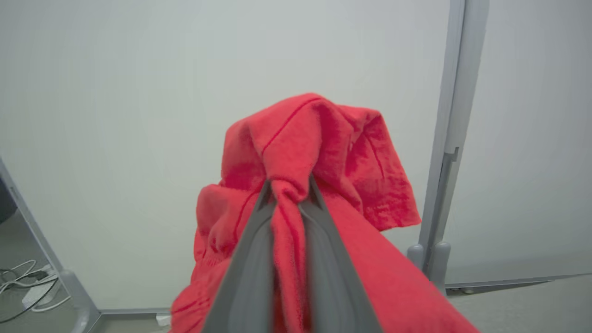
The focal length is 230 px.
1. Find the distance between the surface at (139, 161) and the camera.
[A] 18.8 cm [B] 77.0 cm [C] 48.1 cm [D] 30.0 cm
C
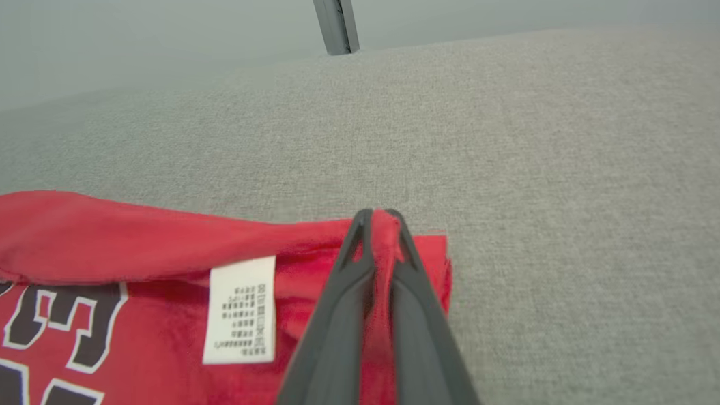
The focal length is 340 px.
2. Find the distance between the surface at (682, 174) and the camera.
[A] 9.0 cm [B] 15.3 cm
B
